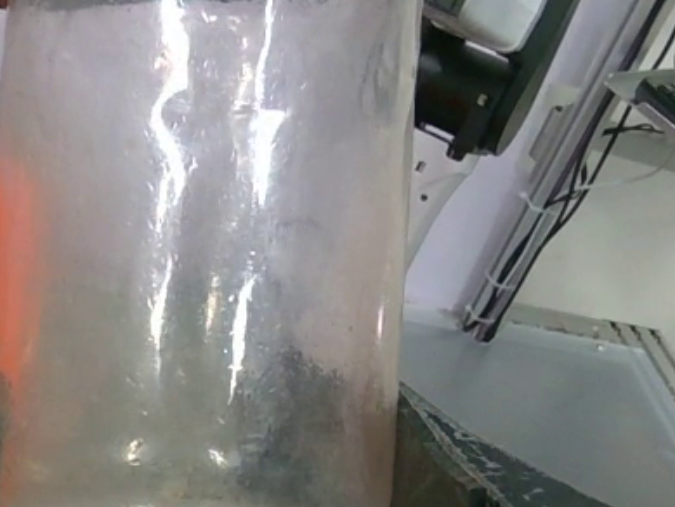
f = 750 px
Q1. Along the viewing direction, how far away is the point at x=0, y=360 (mm)? Tell me briefly.
A1. About 104 mm from the camera.

Q2. please estimate depth for the point at x=66, y=280
Measure in mm. Answer in a sentence.
A2. I'd estimate 100 mm.

Q3. Less than 1700 mm from the camera: is that where the point at x=563, y=469 is? Reply YES or NO.
A3. YES

Q4. distance between the point at x=563, y=469 and the point at x=275, y=480 (mm)? Tell me briefly.
A4. Roughly 786 mm.

Q5. How far away does the point at x=143, y=313 sit from the point where this was shot (mm)? Answer in a sentence.
A5. I'd say 99 mm.

Q6. How far is it from the point at x=313, y=195 over to the point at x=0, y=360 (mm)? Tell me briefly.
A6. About 52 mm, straight-line.

Q7. From this vantage point, how far off is the point at x=313, y=195 (mm)? Tell me briefly.
A7. 109 mm or so.

Q8. How distant is the point at x=66, y=280 from the point at x=207, y=455 (mm)? Tell me briefly.
A8. Approximately 31 mm.

